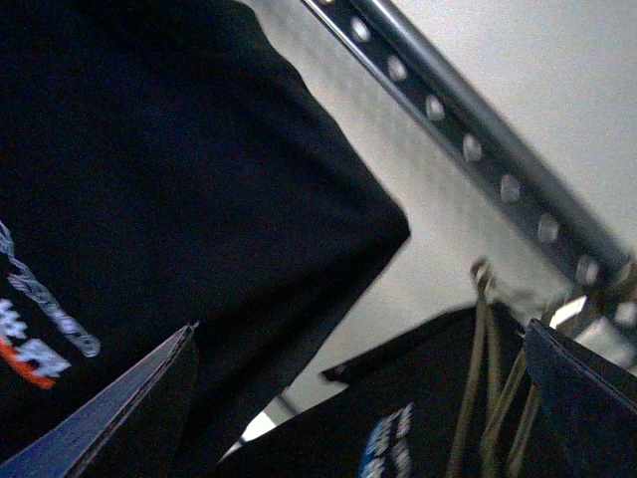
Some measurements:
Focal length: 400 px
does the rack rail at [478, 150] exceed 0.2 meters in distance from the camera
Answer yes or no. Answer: yes
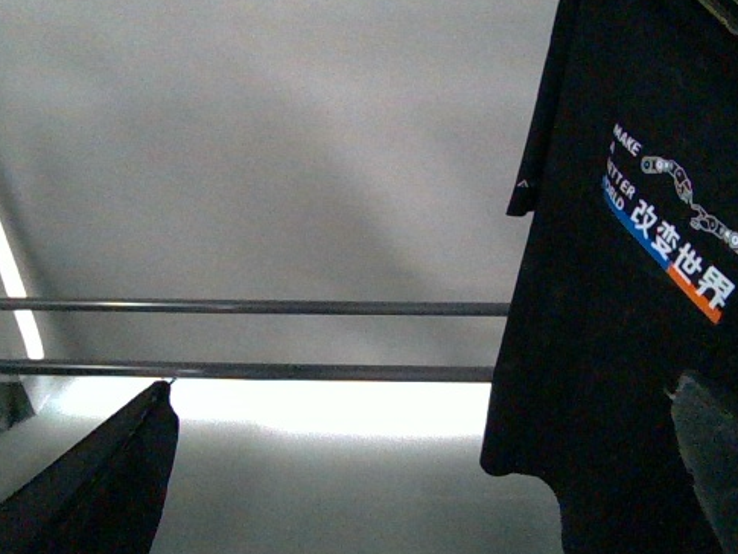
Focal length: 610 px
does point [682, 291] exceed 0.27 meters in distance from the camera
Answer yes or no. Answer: yes
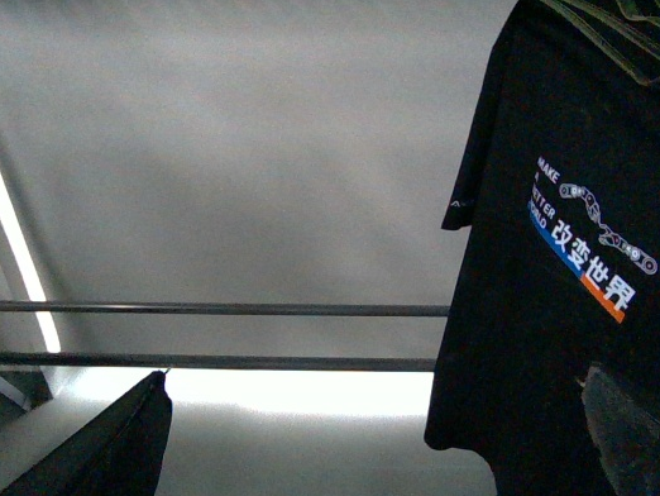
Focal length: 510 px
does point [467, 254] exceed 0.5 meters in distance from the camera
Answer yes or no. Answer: yes
